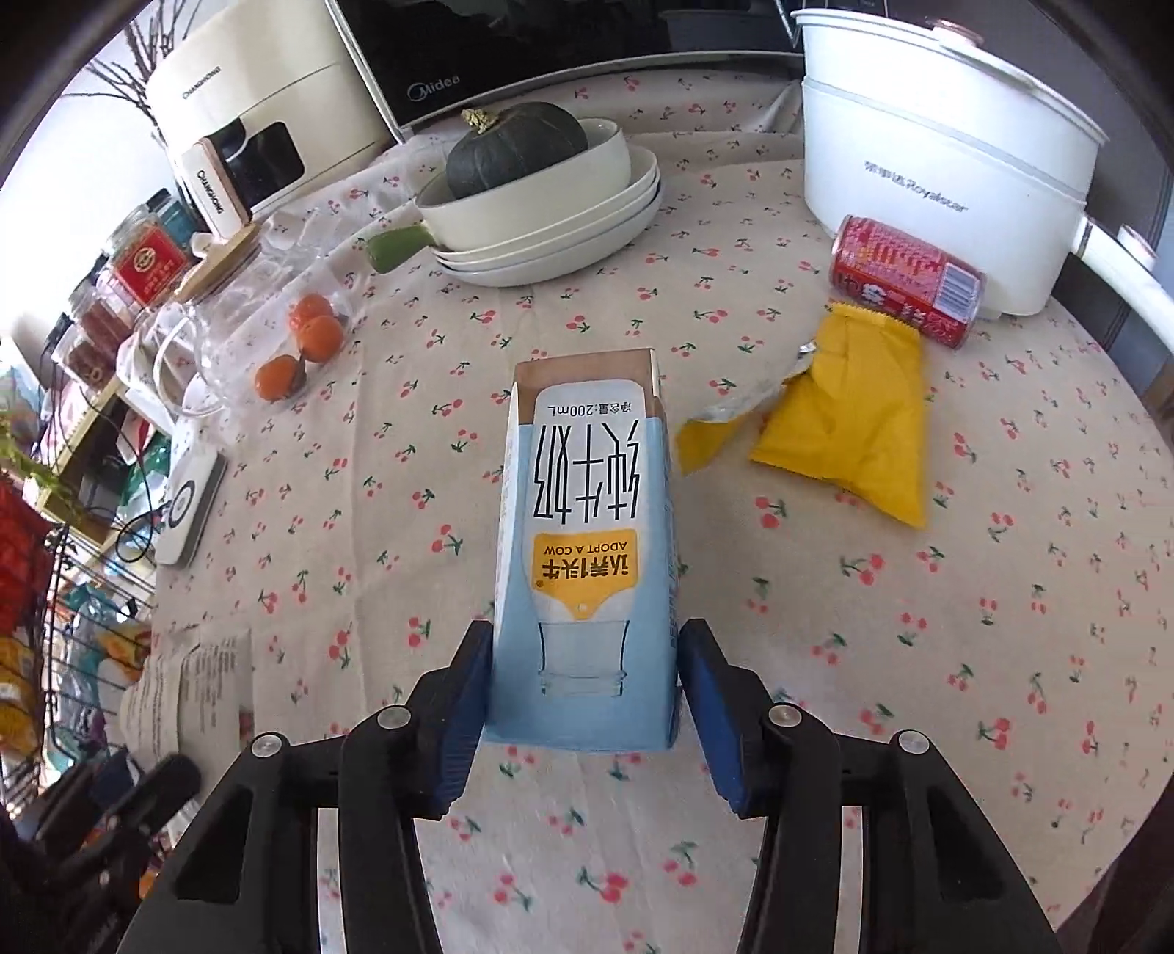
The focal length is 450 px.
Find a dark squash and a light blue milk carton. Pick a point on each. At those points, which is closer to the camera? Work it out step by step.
Dark squash: at (519, 150), depth ≈ 20.3 cm
Light blue milk carton: at (584, 544), depth ≈ 10.8 cm
Comparison: 10.8 < 20.3
Closer to the camera: light blue milk carton
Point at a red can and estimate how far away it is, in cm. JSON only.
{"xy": [907, 279], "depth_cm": 16.4}
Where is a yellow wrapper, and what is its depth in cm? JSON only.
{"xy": [852, 426], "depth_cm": 15.2}
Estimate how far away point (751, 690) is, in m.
0.08
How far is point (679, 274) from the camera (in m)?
0.24
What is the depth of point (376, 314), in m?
0.30
